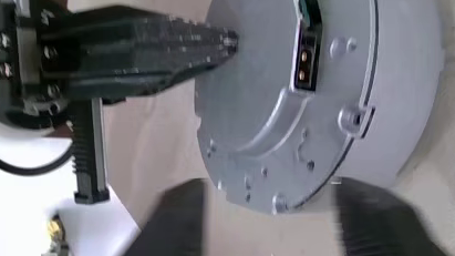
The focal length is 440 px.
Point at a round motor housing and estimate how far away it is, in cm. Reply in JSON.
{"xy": [402, 51], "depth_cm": 10.8}
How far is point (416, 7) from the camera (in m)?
0.112
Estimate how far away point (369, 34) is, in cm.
10.5
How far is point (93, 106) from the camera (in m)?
0.182
